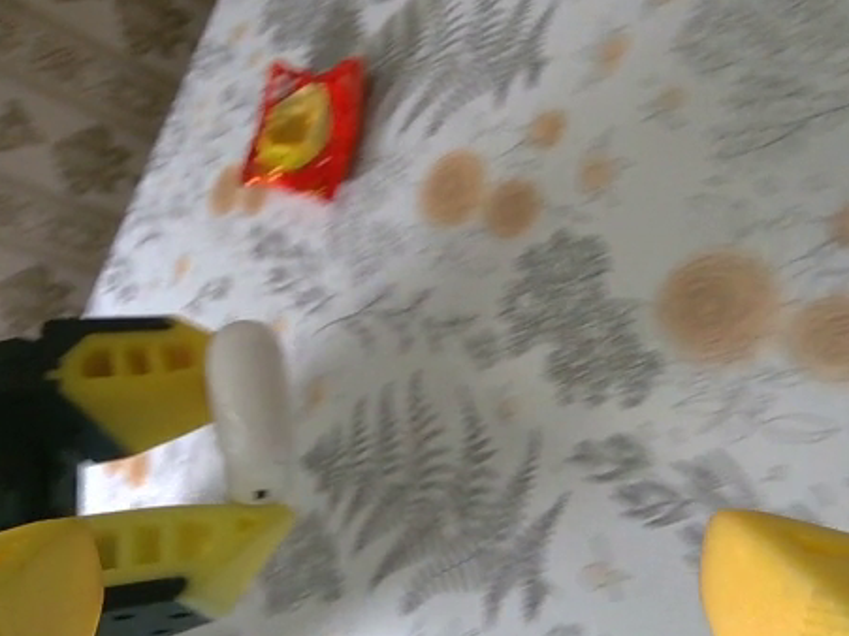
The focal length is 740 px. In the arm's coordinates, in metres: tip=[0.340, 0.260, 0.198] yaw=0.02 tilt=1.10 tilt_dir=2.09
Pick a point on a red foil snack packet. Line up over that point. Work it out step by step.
Red foil snack packet: at (307, 130)
Where the gripper would land: (827, 584)
Error right in the image ≈ -0.216 m
Error up in the image ≈ 0.264 m
Image right, in the arm's axes = (cos(yaw), sin(yaw)) = (cos(0.02), sin(0.02)) = (1.000, 0.020)
Image up, in the arm's axes = (-sin(yaw), cos(yaw)) = (-0.020, 1.000)
Move = error right · image right + error up · image up = -0.216 · (1.000, 0.020) + 0.264 · (-0.020, 1.000) = (-0.221, 0.260) m
New position = tip + move = (0.340, 0.260) + (-0.221, 0.260) = (0.119, 0.520) m
Distance to move = √((-0.221)² + 0.260²) = 0.341 m
Lined up already (within 0.02 m)? 0.341 ≥ 0.02, so no
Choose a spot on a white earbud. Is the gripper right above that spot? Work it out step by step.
White earbud: at (245, 364)
Where the gripper would land: (827, 584)
Error right in the image ≈ -0.094 m
Error up in the image ≈ 0.057 m
Image right, in the arm's axes = (cos(yaw), sin(yaw)) = (cos(0.02), sin(0.02)) = (1.000, 0.020)
Image up, in the arm's axes = (-sin(yaw), cos(yaw)) = (-0.020, 1.000)
Move = error right · image right + error up · image up = -0.094 · (1.000, 0.020) + 0.057 · (-0.020, 1.000) = (-0.095, 0.055) m
New position = tip + move = (0.340, 0.260) + (-0.095, 0.055) = (0.245, 0.315) m
Distance to move = √((-0.095)² + 0.055²) = 0.110 m
Lined up (within 0.02 m)? 0.110 ≥ 0.02, so no
